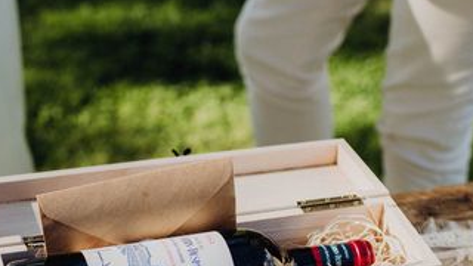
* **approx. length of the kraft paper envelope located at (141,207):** 154 mm.
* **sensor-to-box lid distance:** 1245 mm.
